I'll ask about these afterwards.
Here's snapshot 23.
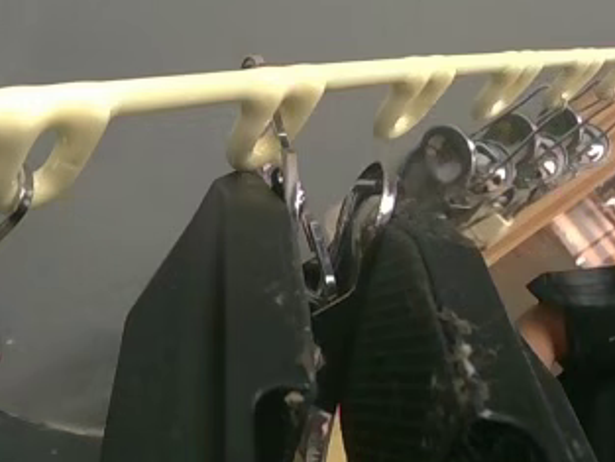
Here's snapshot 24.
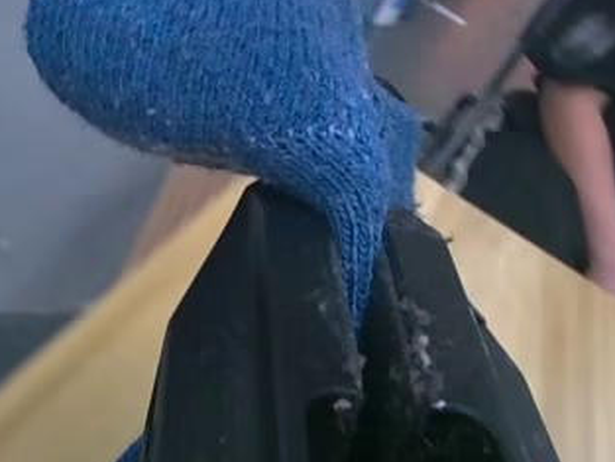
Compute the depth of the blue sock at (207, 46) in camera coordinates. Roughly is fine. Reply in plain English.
Somewhere near 81 millimeters.
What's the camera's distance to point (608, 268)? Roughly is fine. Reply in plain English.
I'd say 936 millimeters.
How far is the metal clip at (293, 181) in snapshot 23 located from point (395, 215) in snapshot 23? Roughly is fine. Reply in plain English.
Close to 14 millimeters.
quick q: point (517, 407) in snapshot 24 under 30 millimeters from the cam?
No
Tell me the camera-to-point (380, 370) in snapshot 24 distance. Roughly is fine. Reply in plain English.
68 millimeters, roughly.
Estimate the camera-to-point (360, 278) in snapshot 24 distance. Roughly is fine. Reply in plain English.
It's about 74 millimeters away.
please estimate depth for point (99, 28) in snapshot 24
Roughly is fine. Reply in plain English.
About 82 millimeters.
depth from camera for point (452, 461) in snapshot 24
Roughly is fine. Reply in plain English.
64 millimeters, roughly.
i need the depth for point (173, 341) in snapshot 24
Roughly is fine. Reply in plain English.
That's 66 millimeters.
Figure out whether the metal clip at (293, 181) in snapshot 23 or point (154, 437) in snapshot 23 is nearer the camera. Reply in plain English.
Closer: point (154, 437) in snapshot 23
